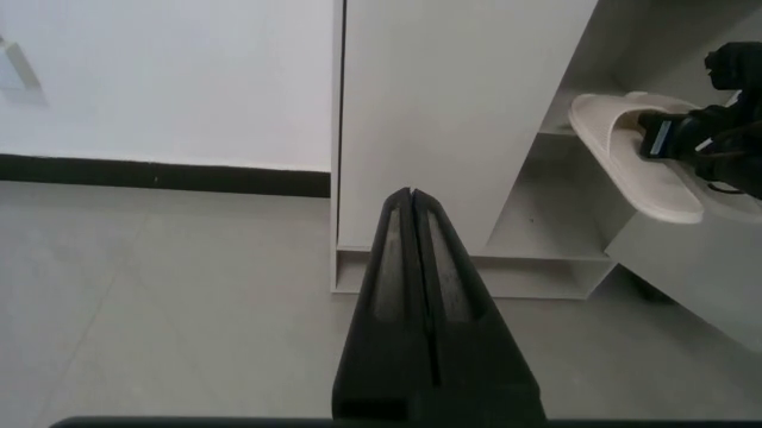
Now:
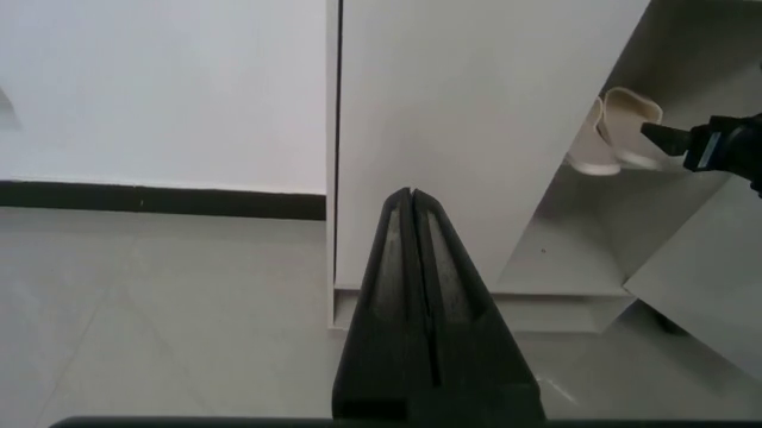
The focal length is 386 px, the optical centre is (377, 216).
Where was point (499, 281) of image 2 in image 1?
[485, 248]
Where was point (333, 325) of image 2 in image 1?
[336, 288]
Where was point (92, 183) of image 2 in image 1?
[109, 160]
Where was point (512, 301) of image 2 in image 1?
[498, 268]
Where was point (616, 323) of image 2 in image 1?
[599, 289]
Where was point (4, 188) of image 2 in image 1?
[27, 164]
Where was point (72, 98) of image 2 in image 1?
[94, 77]
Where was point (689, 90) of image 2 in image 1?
[660, 68]
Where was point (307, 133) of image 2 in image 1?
[312, 112]
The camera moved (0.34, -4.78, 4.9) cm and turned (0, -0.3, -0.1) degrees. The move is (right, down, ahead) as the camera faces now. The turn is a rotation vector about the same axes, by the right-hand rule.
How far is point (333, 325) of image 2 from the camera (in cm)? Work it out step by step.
Match in image 1: (336, 288)
Lens distortion: small
Without the rotation = (336, 288) rotated by (0, 0.3, 0.1) degrees = (338, 288)
Disparity in y = 288 - 325 = -37 px
Pixels from centre = 288 - 216 = 72 px
Depth = (focal length × move down - pixels from centre × move ahead) / disparity = (386 × (-4.78) - 72 × 4.9) / (-37) = (-1845.08 - 352.8) / (-37) = -2197.88 / (-37) = 59.4 cm
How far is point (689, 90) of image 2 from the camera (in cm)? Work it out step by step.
Match in image 1: (660, 68)
Lens distortion: too large to triangulate
Depth by eye ≈ 48.2 cm
